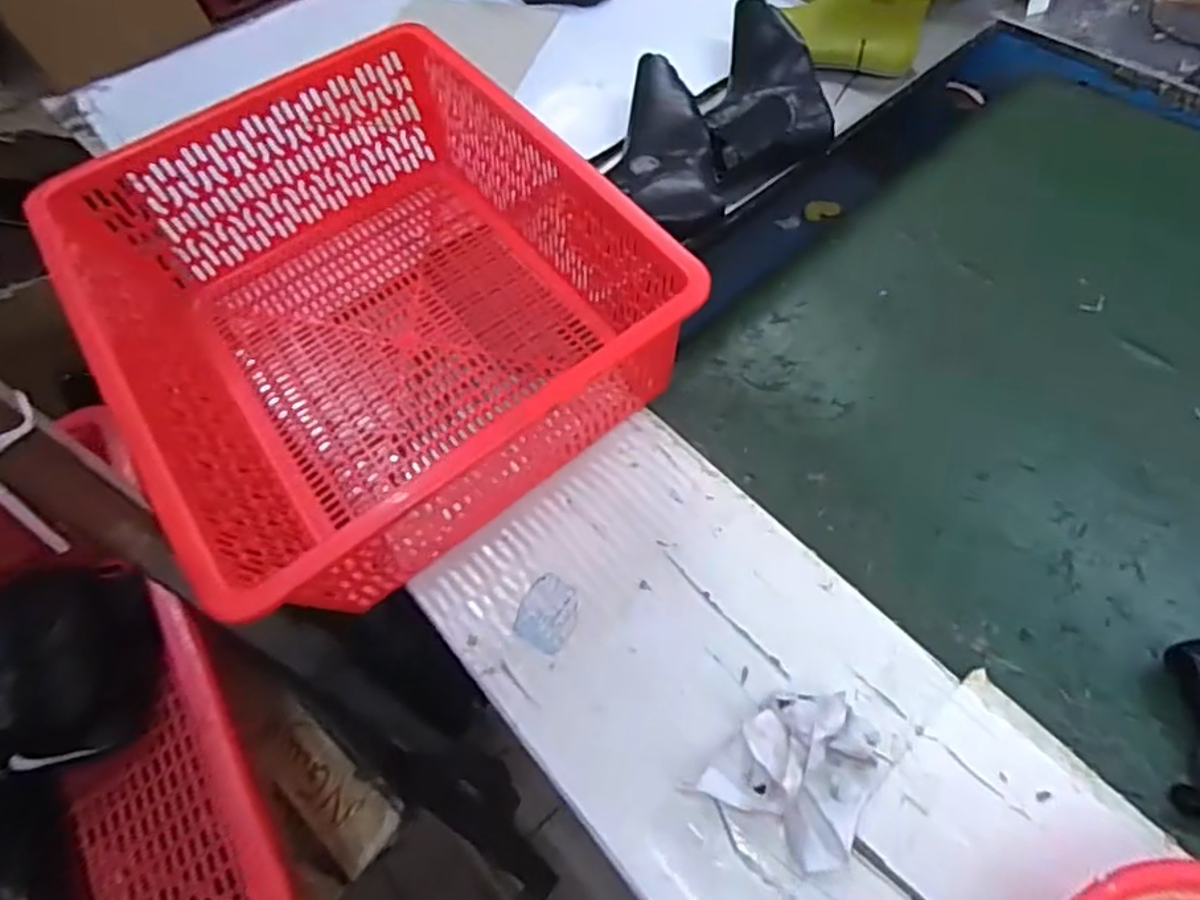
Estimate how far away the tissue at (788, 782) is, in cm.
45.6
